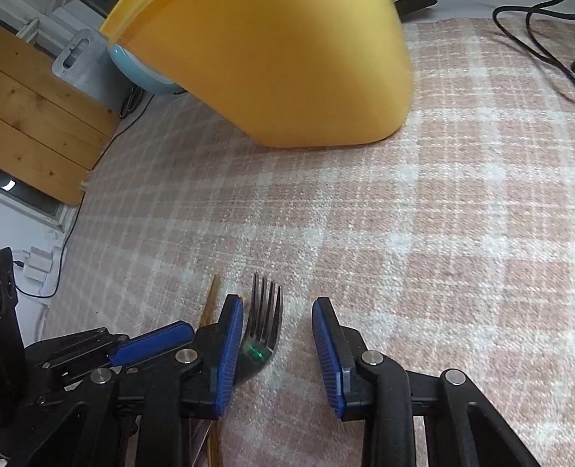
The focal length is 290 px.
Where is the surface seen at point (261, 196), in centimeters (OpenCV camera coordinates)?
(-1.7, -2.4, 18.8)

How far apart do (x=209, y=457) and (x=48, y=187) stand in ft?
1.932

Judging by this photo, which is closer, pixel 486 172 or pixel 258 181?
pixel 486 172

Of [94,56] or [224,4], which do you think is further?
[94,56]

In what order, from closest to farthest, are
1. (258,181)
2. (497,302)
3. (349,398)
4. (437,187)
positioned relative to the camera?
(349,398) < (497,302) < (437,187) < (258,181)

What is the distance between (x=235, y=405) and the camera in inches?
5.55

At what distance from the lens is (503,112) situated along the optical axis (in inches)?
4.49

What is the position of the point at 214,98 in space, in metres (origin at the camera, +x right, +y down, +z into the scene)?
(-0.041, -0.078, 0.147)

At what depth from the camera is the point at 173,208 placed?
0.246 m

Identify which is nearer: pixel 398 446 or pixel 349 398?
pixel 398 446

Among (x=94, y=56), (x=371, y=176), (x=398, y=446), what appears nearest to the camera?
(x=398, y=446)

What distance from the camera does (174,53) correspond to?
0.107 meters

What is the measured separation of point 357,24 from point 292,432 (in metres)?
0.187

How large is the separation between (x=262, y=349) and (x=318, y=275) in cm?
4.9

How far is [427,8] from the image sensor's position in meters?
0.169

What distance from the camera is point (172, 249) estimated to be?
22.5cm

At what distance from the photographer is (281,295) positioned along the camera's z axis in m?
0.151

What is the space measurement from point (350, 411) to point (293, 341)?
7.5 cm

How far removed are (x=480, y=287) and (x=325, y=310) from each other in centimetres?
6.9

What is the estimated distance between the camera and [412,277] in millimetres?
119

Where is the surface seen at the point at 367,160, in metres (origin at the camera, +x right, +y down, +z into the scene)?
(0.046, -0.041, 0.154)

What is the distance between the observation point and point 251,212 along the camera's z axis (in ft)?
0.617

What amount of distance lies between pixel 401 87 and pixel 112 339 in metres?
0.234
